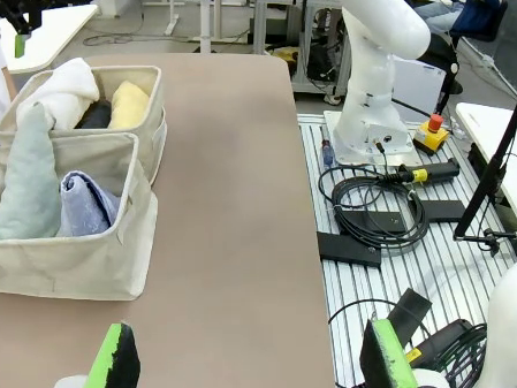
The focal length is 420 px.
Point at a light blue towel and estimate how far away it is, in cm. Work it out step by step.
Location: (88, 205)
Opposite edges: (89, 176), (89, 234)
Span in pixels = 234 - 176 = 58 px
True span: about 7.0 cm
Depth = focal length * true span / span in pixels = 420 * 7.0 / 58 = 50.7 cm
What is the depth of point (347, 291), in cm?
77.1
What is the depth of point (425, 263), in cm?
82.0
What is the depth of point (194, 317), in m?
0.56
